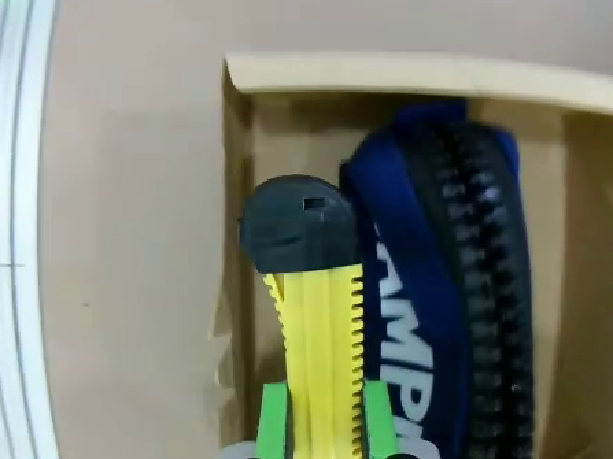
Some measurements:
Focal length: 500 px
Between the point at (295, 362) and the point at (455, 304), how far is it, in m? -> About 0.056 m apart.
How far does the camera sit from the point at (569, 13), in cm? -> Somewhere near 25.7 cm.
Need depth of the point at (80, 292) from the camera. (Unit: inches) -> Estimated at 10.4 in.
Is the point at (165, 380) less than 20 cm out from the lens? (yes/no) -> No.
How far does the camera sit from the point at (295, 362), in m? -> About 0.144 m from the camera.
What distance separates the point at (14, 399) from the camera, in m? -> Maybe 0.397 m.
